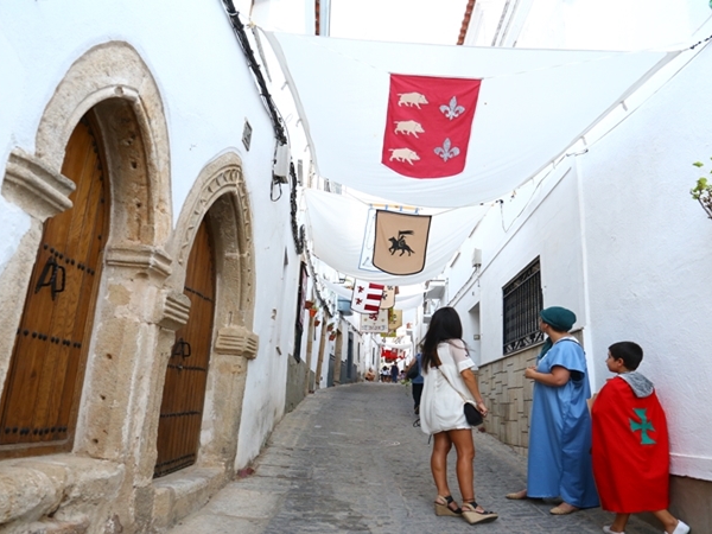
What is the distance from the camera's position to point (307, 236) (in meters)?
9.53

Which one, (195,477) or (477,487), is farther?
(477,487)

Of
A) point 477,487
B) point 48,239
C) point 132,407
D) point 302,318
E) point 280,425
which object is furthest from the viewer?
point 302,318

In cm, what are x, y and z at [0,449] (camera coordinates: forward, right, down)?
(214, -134, 69)

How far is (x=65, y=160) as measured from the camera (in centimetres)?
238

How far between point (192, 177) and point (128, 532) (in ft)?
6.04

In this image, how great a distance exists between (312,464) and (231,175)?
2838mm

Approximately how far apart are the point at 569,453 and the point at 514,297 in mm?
3776

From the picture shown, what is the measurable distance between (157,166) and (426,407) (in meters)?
2.24

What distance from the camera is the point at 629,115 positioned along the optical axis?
4.18 m

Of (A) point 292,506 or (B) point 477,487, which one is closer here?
(A) point 292,506

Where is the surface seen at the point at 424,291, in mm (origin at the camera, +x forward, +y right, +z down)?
(15669, 1877, 670)

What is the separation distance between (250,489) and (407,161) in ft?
9.16

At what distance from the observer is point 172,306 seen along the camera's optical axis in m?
2.96

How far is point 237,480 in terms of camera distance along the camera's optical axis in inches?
174

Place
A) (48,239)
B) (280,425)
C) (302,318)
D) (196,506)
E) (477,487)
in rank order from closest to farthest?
1. (48,239)
2. (196,506)
3. (477,487)
4. (280,425)
5. (302,318)

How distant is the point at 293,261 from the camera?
24.8 ft

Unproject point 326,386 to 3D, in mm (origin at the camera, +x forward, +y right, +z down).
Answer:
(17432, -897, 3661)

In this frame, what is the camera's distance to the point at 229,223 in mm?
4170

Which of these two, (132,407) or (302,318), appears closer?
(132,407)

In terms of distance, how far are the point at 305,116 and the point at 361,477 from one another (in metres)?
3.02

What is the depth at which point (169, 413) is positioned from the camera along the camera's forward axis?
356cm

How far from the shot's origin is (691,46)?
3388mm
